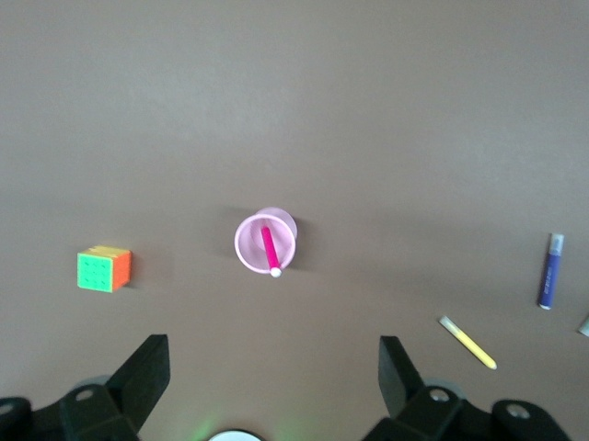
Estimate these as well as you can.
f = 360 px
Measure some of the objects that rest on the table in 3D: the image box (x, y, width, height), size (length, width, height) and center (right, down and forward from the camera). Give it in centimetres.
colorful puzzle cube: [77, 245, 55, 47]; [6.8, 6.6, 5.8]; [-33.0, 8.1, 62.8] cm

